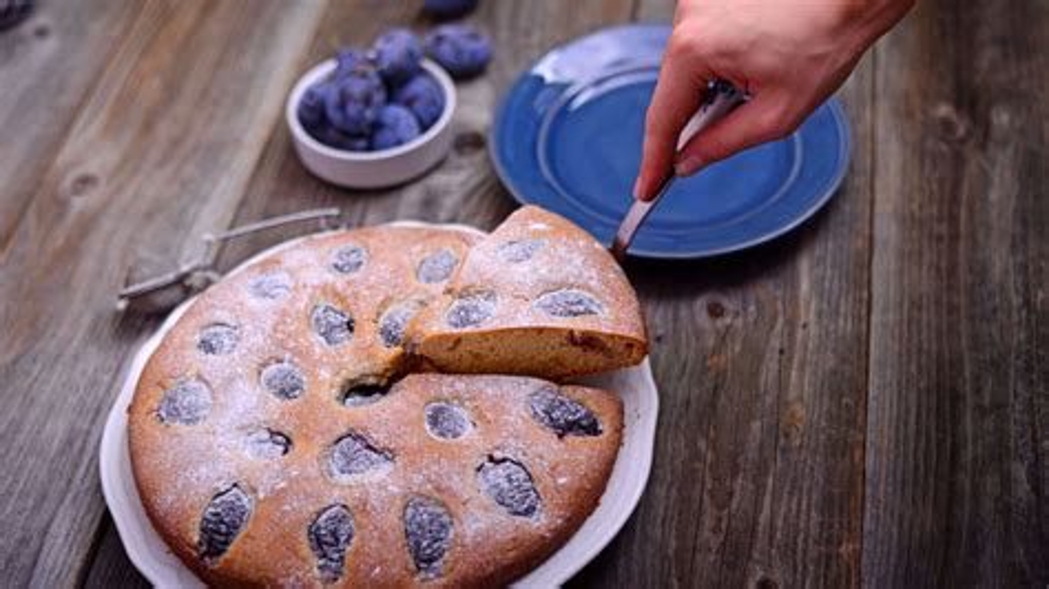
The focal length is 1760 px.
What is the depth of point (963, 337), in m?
0.93
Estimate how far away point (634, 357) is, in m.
0.87
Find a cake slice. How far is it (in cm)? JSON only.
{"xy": [534, 306], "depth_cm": 86.5}
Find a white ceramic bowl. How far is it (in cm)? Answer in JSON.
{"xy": [372, 160], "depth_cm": 100.9}
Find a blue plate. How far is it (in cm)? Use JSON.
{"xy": [603, 153], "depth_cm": 102.5}
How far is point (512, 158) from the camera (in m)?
1.01
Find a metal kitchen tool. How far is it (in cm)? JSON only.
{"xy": [204, 264], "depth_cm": 97.4}
